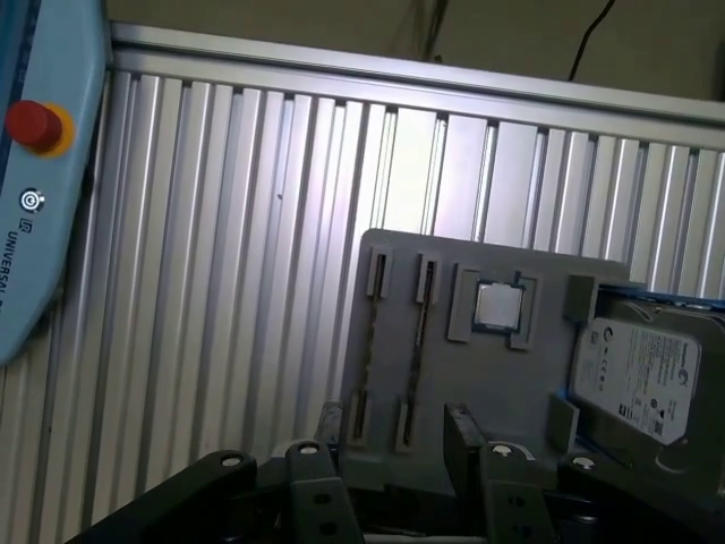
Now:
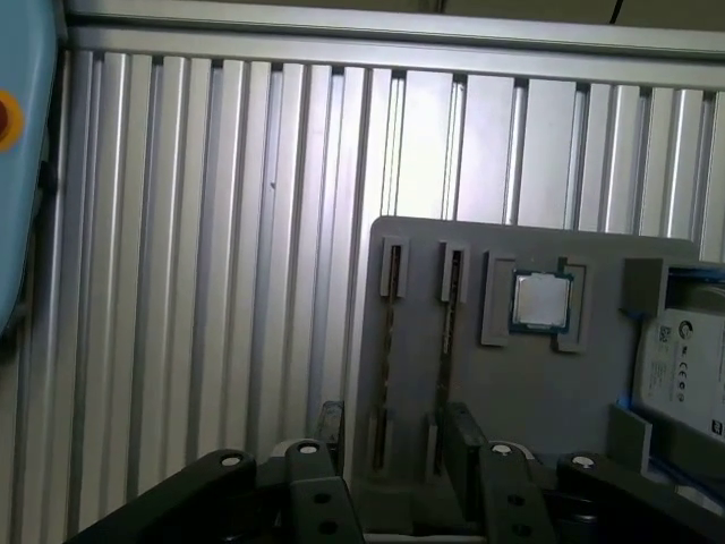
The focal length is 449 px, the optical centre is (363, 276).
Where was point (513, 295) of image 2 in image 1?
[476, 300]
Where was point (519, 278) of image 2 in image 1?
[481, 286]
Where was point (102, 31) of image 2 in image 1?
[139, 56]
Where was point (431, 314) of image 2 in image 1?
[407, 312]
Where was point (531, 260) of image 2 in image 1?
[493, 271]
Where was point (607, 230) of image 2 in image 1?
[557, 250]
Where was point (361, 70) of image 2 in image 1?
[360, 105]
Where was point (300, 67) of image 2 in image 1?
[309, 98]
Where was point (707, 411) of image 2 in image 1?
[617, 398]
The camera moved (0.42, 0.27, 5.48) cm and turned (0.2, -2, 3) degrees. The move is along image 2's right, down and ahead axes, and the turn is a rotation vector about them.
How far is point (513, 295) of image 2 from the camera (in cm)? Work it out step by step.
Match in image 1: (476, 300)
Lens distortion: small
Without the rotation = (476, 300) rotated by (-0.2, 2, -3) degrees = (494, 295)
Parallax in x = 494 - 513 = -19 px
Pixels from centre = 494 - 363 = 131 px
Depth = (focal length * move right - pixels from centre * move ahead) / parallax = (449 * 0.42 - 131 * 5.48) / (-19) = (188.58 - 717.88) / (-19) = -529.3 / (-19) = 27.9 cm
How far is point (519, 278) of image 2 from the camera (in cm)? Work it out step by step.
Match in image 1: (481, 286)
Lens distortion: small
Without the rotation = (481, 286) rotated by (-0.2, 2, -3) degrees = (498, 281)
Parallax in x = 498 - 519 = -21 px
Pixels from centre = 498 - 363 = 135 px
Depth = (focal length * move right - pixels from centre * move ahead) / parallax = (449 * 0.42 - 135 * 5.48) / (-21) = (188.58 - 739.8) / (-21) = -551.22 / (-21) = 26.2 cm
